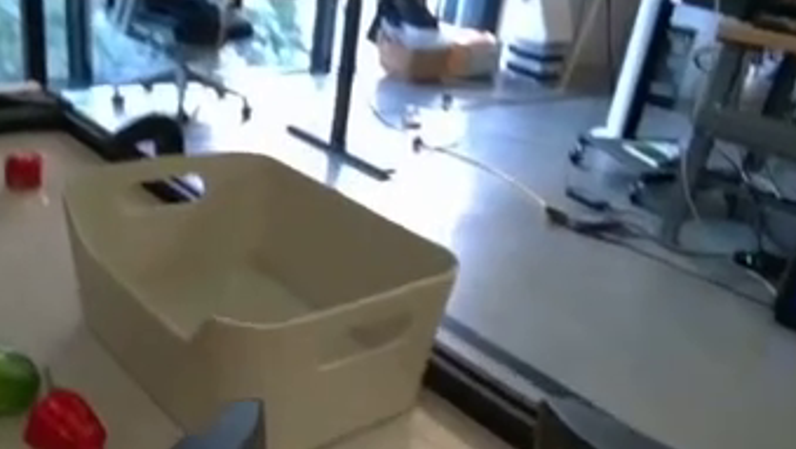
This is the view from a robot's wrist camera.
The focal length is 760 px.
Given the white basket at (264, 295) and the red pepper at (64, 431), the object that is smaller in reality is the red pepper.
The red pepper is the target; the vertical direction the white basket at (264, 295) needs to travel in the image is down.
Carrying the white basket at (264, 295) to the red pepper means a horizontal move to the left in the frame.
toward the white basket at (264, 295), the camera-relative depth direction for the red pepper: farther
